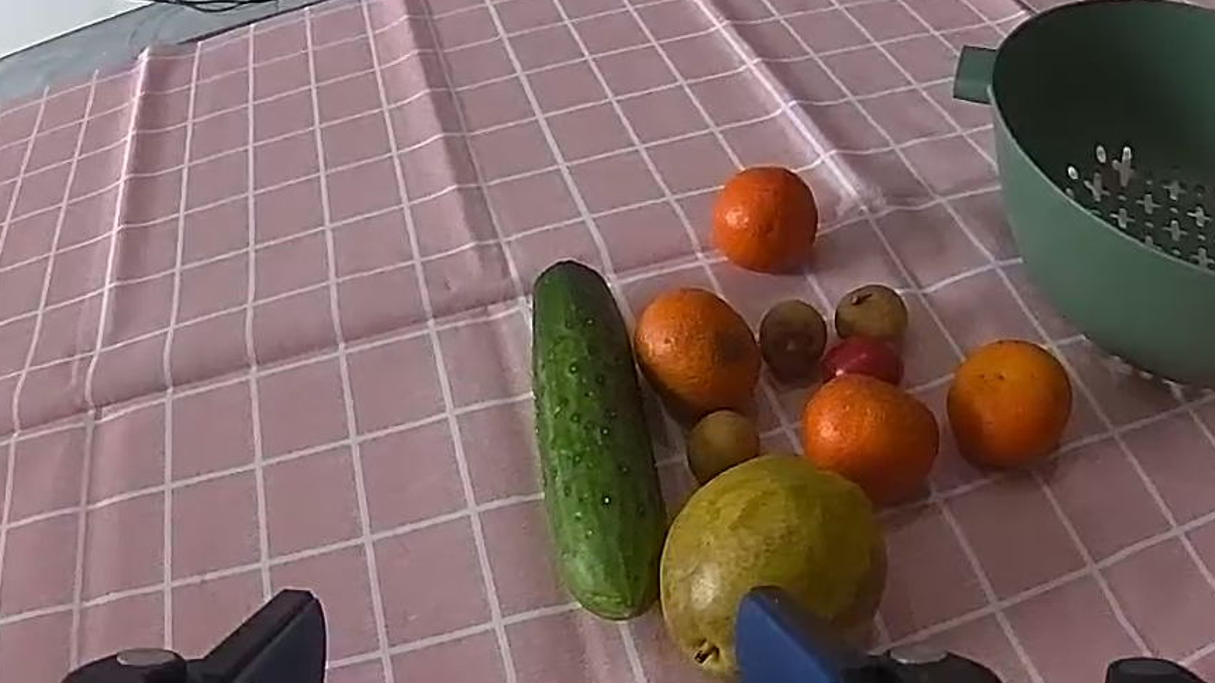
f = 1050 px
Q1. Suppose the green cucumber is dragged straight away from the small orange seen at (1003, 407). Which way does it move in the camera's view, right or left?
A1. Left

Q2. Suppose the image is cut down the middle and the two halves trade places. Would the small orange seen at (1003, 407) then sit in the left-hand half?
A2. Yes

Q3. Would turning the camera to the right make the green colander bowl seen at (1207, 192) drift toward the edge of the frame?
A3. No

